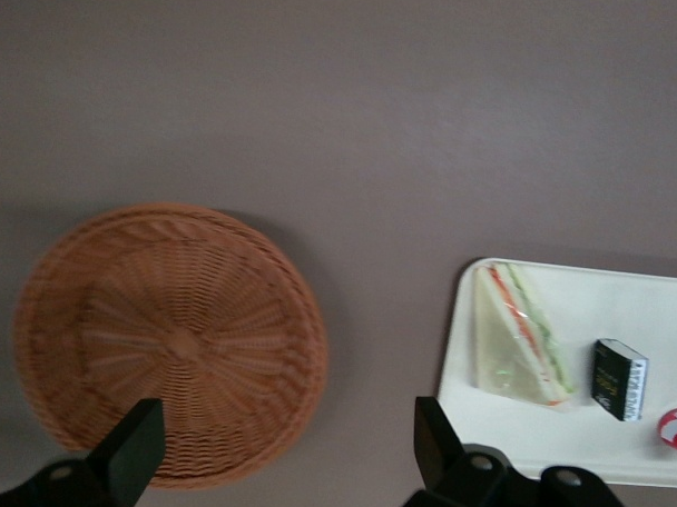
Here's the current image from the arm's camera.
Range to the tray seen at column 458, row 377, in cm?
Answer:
Its depth is about 49.0 cm.
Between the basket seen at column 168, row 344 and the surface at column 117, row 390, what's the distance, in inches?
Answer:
Somewhere around 3.0 in.
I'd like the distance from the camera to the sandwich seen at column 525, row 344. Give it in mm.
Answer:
About 487 mm from the camera.
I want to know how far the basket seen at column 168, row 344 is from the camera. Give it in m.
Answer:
Looks like 0.456 m.
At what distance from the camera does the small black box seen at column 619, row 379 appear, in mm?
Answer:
459 mm, roughly.
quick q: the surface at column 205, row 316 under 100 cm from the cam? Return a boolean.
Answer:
True
